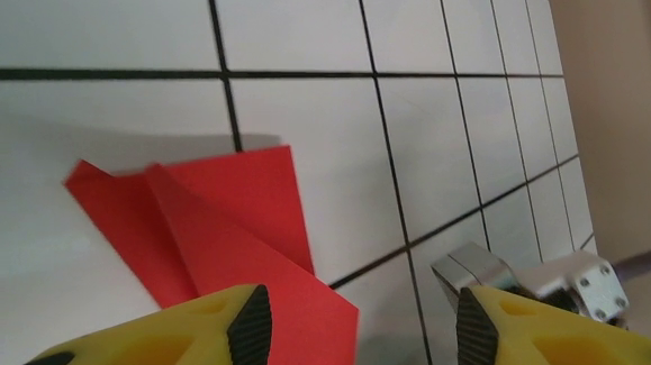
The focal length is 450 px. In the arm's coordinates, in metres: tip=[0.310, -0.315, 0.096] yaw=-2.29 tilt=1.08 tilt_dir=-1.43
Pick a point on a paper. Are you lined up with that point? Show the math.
Paper: at (225, 231)
Where the gripper would land, going straight down: (164, 291)
Offset right in the image: about 0.017 m
Offset up in the image: about 0.020 m
Image right, in the arm's axes = (cos(yaw), sin(yaw)) = (cos(-2.29), sin(-2.29)) = (-0.659, -0.752)
Image up, in the arm's axes = (-sin(yaw), cos(yaw)) = (0.752, -0.659)
Move = offset right * image right + offset up * image up = 0.017 * (-0.659, -0.752) + 0.020 * (0.752, -0.659) = (0.004, -0.026) m
Target = tip + move = (0.310, -0.315) + (0.004, -0.026) = (0.314, -0.341) m
Length of the move = sqrt(0.004^2 + (-0.026)^2) = 0.026 m
Lined up (within 0.02 m)? 0.026 >= 0.02, so no
